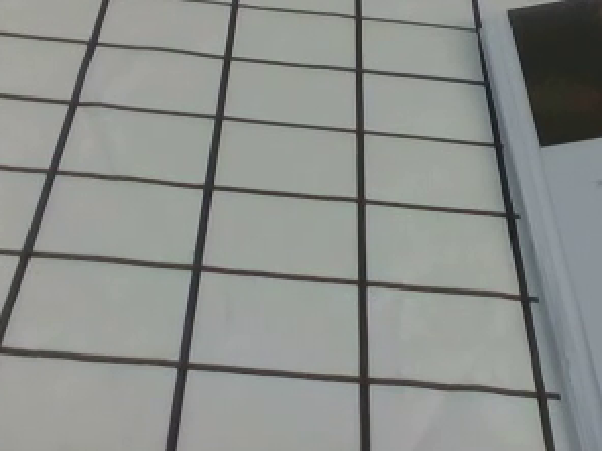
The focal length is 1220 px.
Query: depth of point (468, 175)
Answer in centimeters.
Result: The camera sees point (468, 175) at a depth of 41.2 cm.
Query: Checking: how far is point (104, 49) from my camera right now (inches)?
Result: The z-distance from the camera to point (104, 49) is 17.7 in.
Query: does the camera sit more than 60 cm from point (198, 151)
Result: No.
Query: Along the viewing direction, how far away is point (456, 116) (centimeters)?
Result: The range from the camera to point (456, 116) is 44.1 cm.
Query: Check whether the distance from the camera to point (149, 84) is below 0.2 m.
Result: No.
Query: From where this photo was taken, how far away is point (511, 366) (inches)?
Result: The camera is separated from point (511, 366) by 13.5 in.
